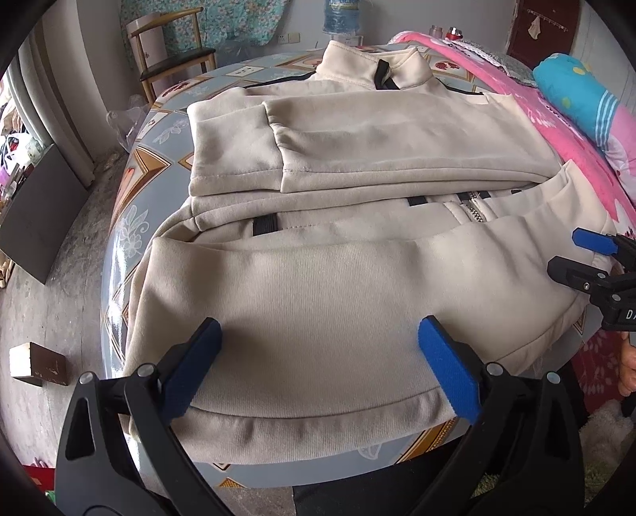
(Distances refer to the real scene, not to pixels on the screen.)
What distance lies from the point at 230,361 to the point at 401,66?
42.7 cm

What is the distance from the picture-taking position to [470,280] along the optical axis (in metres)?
0.123

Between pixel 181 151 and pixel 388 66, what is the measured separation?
30.0 cm

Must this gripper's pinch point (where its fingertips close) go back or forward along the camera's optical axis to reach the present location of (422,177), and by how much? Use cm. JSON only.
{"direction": "forward", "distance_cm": 2.7}

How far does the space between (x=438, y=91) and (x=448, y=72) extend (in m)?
0.173

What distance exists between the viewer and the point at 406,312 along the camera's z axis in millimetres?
115

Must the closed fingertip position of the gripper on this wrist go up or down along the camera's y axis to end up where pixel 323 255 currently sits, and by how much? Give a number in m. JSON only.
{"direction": "up", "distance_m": 0.033}

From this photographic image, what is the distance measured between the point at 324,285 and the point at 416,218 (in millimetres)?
75

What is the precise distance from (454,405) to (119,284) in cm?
21.0

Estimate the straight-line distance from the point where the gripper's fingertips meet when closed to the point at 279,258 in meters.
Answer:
0.039

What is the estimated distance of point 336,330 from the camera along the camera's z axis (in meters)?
0.113

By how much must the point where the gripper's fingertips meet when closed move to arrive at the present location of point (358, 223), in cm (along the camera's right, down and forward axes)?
(2.4, -5.3, 1.7)

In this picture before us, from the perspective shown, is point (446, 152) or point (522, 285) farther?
point (446, 152)

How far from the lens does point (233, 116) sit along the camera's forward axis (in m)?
0.193

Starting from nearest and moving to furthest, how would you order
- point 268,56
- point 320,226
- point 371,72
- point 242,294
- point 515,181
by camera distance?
point 242,294, point 320,226, point 515,181, point 371,72, point 268,56

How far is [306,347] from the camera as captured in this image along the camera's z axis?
107 mm

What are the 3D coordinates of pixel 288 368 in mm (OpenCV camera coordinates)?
(-14, 52, 101)

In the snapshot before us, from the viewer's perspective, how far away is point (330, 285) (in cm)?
12.6

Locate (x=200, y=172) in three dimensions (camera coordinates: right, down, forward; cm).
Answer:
(-8.1, -5.4, 14.4)

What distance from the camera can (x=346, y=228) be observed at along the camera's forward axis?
0.484 ft

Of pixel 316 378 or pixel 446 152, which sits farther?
pixel 446 152

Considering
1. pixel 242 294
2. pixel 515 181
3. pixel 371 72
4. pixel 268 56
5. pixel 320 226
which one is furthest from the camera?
pixel 268 56

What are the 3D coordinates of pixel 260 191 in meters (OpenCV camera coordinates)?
(-0.039, -0.041, 0.154)

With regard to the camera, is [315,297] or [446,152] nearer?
[315,297]

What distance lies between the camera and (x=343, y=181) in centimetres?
15.4

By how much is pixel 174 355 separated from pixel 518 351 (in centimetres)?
17.3

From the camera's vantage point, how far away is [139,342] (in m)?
0.089
